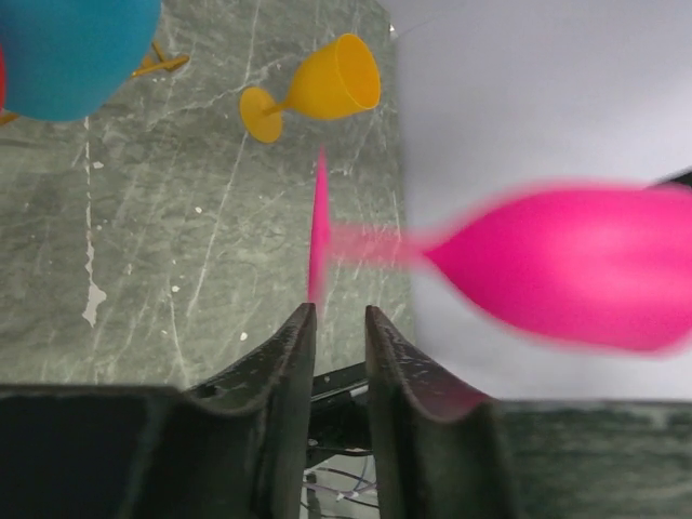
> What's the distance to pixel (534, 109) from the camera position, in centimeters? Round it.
76 cm
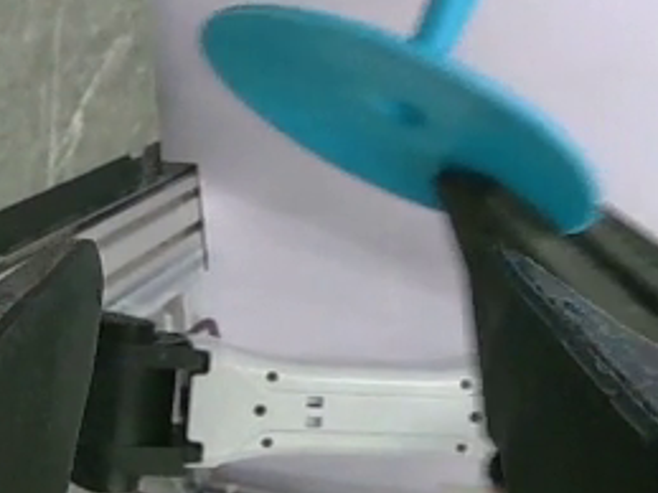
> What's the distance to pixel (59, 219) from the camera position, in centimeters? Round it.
67 cm
